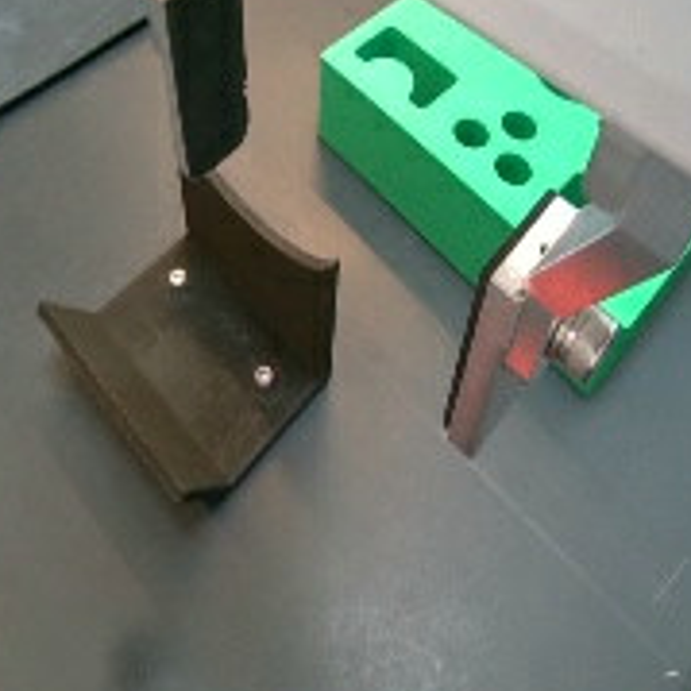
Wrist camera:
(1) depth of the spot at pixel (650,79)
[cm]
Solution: 7.0 cm
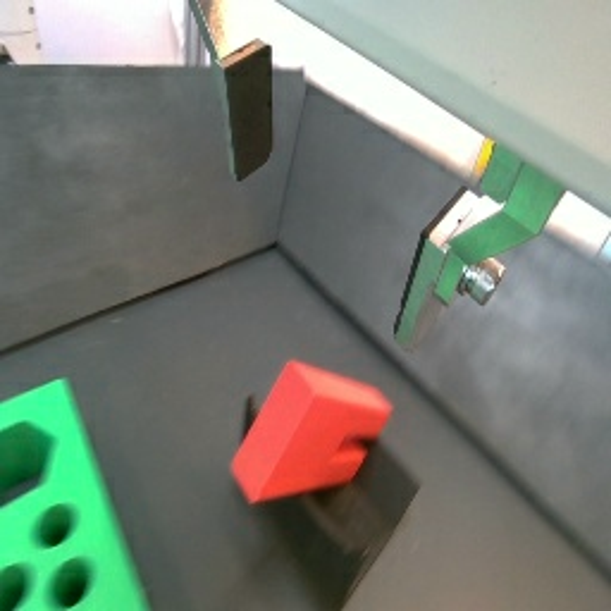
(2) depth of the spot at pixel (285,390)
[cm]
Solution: 22.0 cm
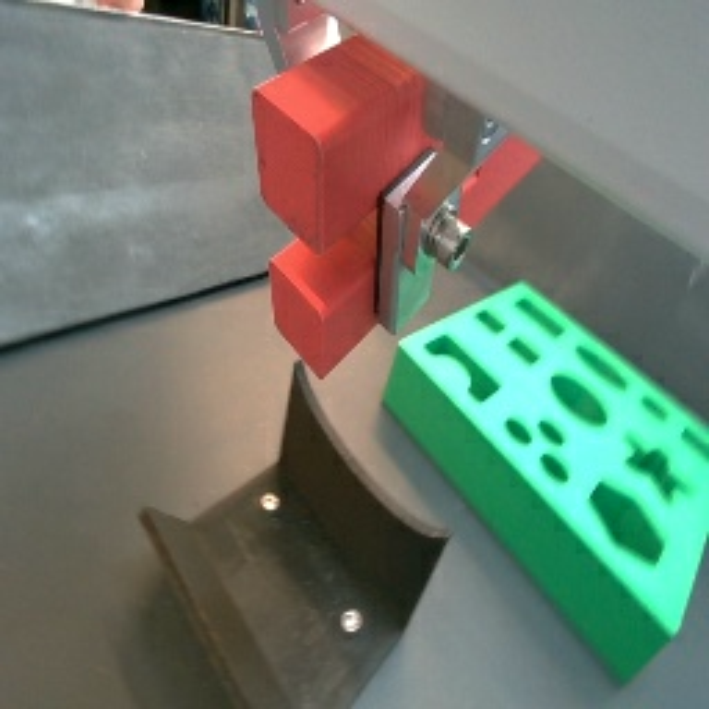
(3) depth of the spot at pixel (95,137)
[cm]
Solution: 36.8 cm
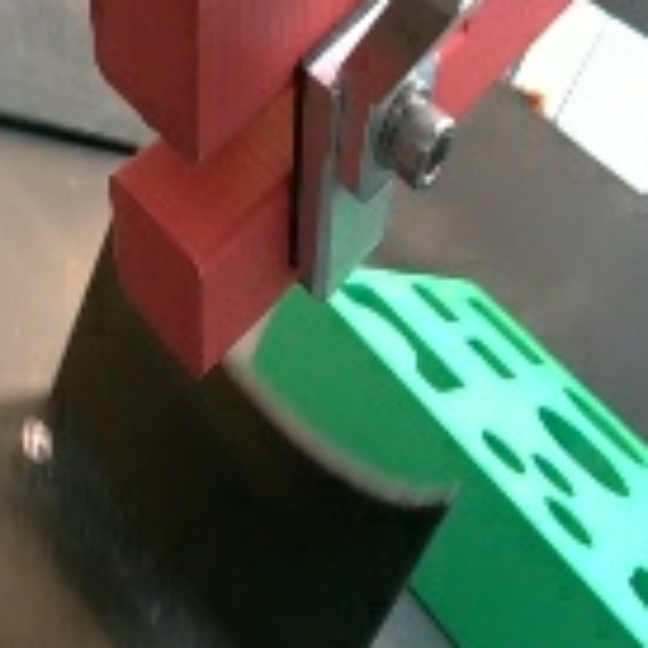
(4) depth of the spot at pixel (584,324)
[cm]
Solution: 57.9 cm
